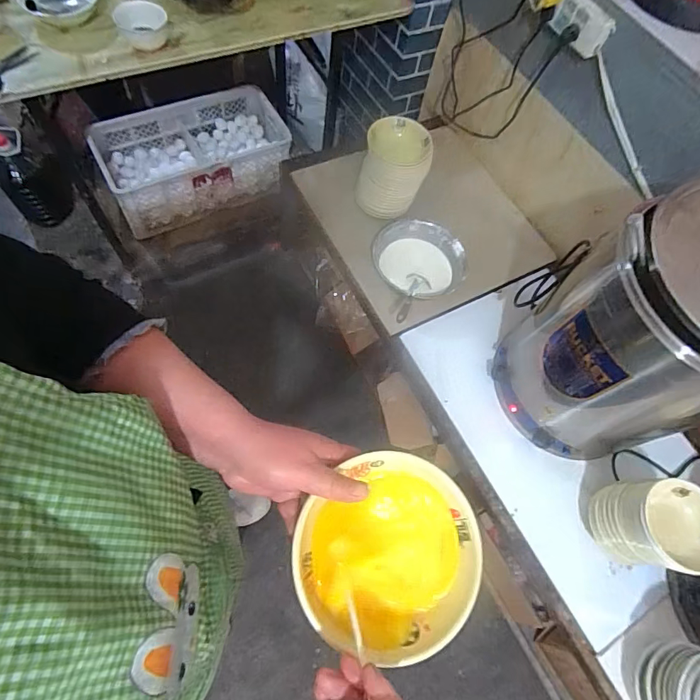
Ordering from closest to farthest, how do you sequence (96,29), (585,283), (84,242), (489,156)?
(585,283)
(96,29)
(489,156)
(84,242)

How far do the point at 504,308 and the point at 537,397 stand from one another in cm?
29.7

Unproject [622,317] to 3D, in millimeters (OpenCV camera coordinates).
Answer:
(492, -58, 802)

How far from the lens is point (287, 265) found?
1.664 meters

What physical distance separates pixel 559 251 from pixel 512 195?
0.763ft

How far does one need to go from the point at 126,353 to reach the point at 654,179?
1.178m

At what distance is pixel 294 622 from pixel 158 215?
1.397 metres

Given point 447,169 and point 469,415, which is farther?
point 447,169

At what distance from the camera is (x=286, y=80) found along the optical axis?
1713mm

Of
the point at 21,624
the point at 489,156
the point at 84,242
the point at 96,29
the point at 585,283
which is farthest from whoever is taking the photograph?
the point at 84,242

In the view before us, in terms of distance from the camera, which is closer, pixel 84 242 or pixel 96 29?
pixel 96 29

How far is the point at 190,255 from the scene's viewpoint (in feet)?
5.541

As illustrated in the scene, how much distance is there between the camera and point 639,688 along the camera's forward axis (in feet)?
2.828

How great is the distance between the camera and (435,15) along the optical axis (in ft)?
4.223

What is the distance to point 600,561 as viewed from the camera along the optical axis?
3.206 ft

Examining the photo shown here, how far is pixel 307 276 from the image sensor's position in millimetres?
1648

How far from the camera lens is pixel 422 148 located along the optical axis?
1.127 m

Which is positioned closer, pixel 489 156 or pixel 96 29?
pixel 96 29

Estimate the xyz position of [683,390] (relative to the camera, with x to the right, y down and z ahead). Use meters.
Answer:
(0.560, 0.068, 0.748)

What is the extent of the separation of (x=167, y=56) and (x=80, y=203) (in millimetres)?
737

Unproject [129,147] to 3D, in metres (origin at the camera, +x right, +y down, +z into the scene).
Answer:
(-0.812, -0.747, 1.641)

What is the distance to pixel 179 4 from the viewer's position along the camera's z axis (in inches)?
44.21

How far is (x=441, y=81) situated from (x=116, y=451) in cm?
154.7
